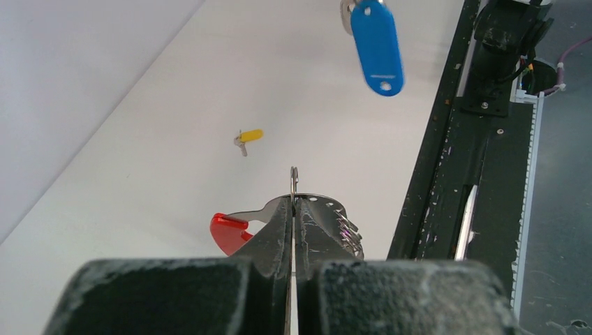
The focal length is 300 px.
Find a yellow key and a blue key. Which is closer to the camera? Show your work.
Yellow key: pixel (251, 135), depth ≈ 59.5 cm
Blue key: pixel (373, 20), depth ≈ 12.7 cm
Comparison: 12.7 < 59.5
Closer to the camera: blue key
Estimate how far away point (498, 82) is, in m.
0.515
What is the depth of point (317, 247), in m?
0.086
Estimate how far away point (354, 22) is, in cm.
13.2
